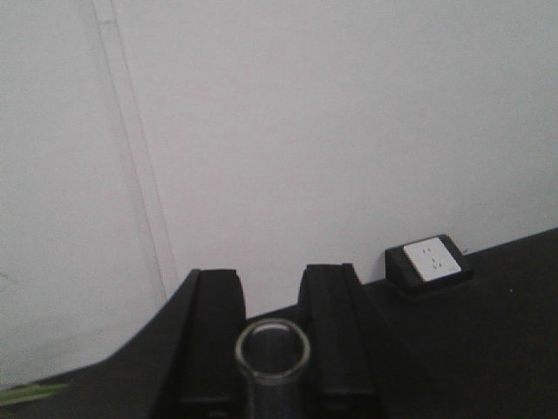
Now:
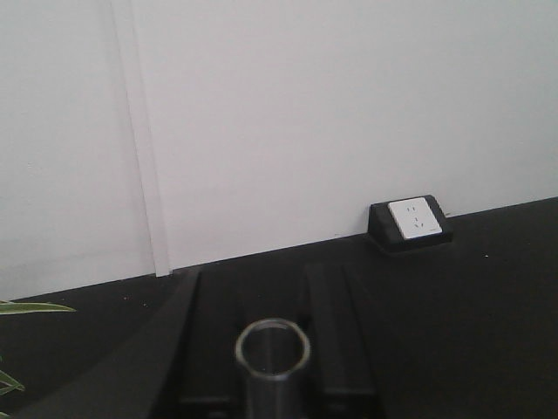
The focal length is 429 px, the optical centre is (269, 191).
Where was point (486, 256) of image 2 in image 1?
[511, 291]
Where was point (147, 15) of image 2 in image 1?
[153, 94]
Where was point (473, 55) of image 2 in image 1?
[465, 96]
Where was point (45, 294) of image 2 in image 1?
[70, 371]
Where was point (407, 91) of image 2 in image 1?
[406, 136]
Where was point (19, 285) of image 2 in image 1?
[44, 364]
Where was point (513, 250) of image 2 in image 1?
[537, 283]
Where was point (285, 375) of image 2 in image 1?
moved
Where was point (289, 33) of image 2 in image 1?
[286, 95]
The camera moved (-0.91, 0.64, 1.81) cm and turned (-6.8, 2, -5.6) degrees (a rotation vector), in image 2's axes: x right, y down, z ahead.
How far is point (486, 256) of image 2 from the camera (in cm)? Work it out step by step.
Match in image 1: (511, 291)
Lens distortion: small
Without the rotation = (511, 291) rotated by (6.8, -2, 5.6) degrees = (478, 259)
Shift in x = 478 - 486 = -8 px, too small to triangulate
Depth by eye ≈ 84.3 cm
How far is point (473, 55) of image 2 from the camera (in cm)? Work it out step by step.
Match in image 1: (465, 96)
Lens distortion: small
Without the rotation = (465, 96) rotated by (6.8, -2, 5.6) degrees = (464, 62)
Shift in x = 464 - 473 = -9 px, too small to triangulate
Depth by eye ≈ 83.8 cm
